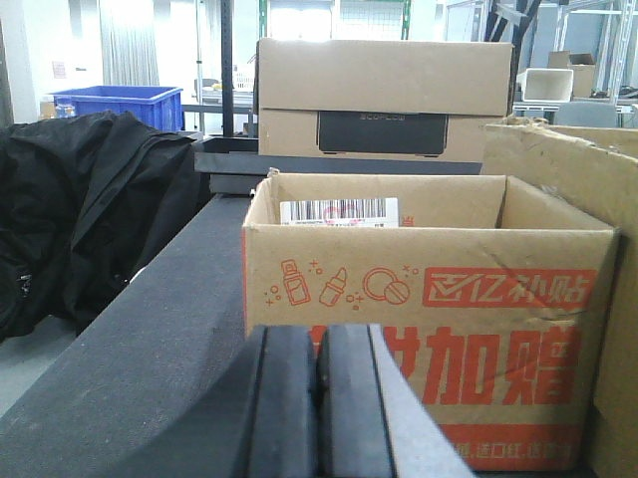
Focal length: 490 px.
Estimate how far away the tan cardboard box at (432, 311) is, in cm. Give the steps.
Physical size ≈ 19.9 cm
Endpoints: (245, 280), (599, 340)
Apparent size = sqrt((599 - 245)^2 + (340 - 280)^2) = 359 px
Distance = focal length * physical size / apparent size = 490 * 19.9 / 359 = 27.2 cm
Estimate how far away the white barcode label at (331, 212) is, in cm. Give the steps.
Physical size ≈ 9.5 cm
Endpoints: (280, 212), (398, 212)
Apparent size = 398 - 280 = 118 px
Distance = focal length * physical size / apparent size = 490 * 9.5 / 118 = 39.4 cm
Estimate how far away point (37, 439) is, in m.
0.32
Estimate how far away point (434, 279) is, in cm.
26.5
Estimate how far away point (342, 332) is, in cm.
9.6
